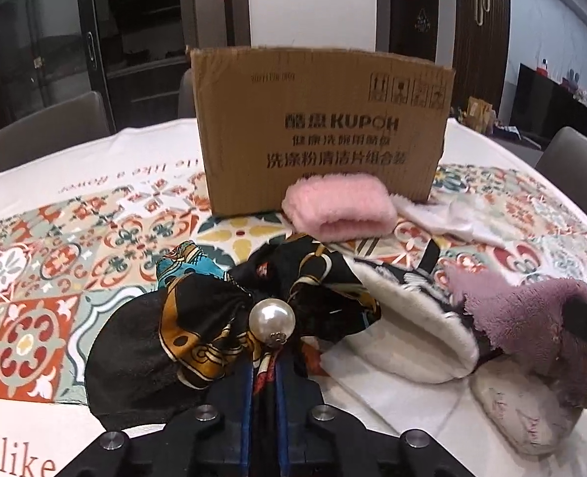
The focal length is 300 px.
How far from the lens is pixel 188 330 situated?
94mm

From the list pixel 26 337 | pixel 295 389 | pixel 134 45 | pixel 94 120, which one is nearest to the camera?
pixel 295 389

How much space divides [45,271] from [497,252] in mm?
447

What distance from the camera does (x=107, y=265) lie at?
0.23 m

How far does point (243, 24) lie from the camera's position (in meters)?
1.10

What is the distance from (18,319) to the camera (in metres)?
0.17

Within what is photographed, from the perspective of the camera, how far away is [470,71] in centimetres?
204.0

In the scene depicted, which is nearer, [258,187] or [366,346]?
[366,346]

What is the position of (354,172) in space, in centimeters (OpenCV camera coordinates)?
(5.7, -6.2, 27.6)

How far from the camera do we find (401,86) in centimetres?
22.9

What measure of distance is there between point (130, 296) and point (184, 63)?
10.838 feet

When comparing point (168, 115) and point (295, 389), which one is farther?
point (168, 115)

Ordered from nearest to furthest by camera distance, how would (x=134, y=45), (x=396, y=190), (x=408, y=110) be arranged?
(x=408, y=110) < (x=396, y=190) < (x=134, y=45)

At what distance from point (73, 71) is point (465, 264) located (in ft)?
11.86

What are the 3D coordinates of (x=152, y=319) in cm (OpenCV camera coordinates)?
(-5.2, 2.9, 10.0)

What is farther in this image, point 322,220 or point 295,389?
point 322,220

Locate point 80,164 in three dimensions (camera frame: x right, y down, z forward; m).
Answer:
(-0.376, -0.149, 0.439)

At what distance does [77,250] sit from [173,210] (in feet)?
0.35

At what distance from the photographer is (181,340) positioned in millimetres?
92

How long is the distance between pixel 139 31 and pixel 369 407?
155.55 inches

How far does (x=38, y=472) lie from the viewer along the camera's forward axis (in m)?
0.09

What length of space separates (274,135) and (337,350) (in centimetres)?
17.0

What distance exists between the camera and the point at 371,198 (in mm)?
247
